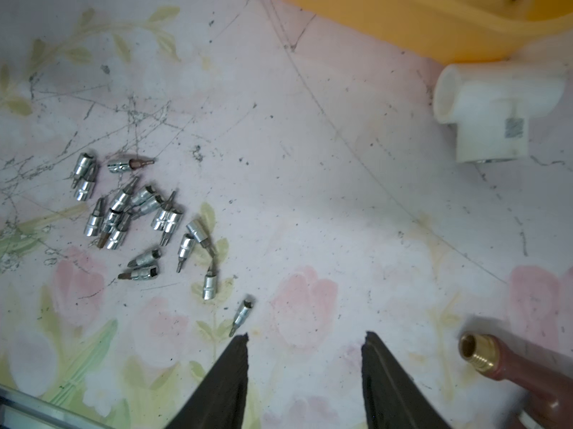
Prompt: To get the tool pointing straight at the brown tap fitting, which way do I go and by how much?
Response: 17.2cm to the right, 8.6cm down

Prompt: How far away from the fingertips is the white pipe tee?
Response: Approx. 16.0cm

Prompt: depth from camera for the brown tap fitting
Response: Approx. 16.4cm

